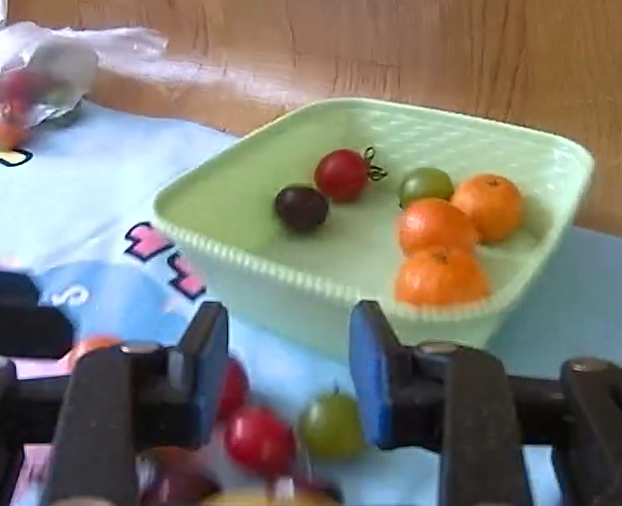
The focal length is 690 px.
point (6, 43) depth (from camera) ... 496 mm
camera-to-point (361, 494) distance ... 227 mm
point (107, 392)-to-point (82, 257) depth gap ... 280 mm
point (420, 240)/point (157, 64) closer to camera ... point (420, 240)
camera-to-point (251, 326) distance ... 313 mm
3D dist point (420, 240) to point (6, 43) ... 380 mm
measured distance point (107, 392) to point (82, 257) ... 297 mm
